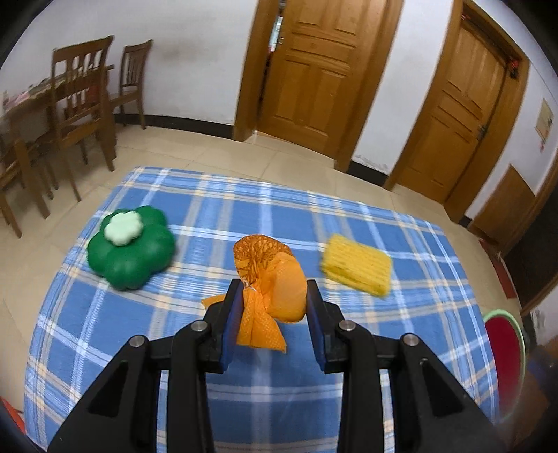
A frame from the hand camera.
Input: Less than 62cm between the lens and the spot at (256, 204)?
Output: yes
Input: Less than 5cm between the lens and the spot at (325, 306)?
Output: no
Input: Less than 310cm between the lens and the spot at (330, 81)?
Output: yes
Input: Less than 10cm between the lens and the spot at (142, 365)?
Output: yes
